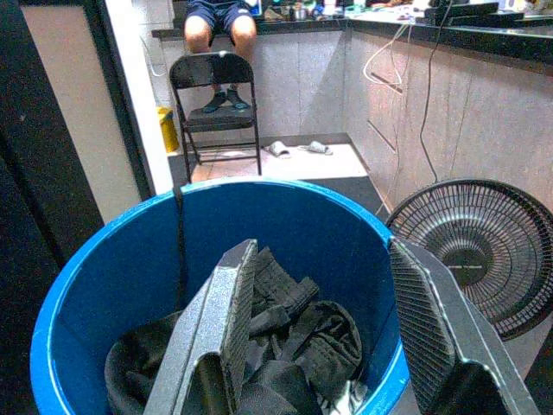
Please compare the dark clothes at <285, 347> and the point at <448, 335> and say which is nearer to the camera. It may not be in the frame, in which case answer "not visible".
The point at <448, 335>.

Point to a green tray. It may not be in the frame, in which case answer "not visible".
not visible

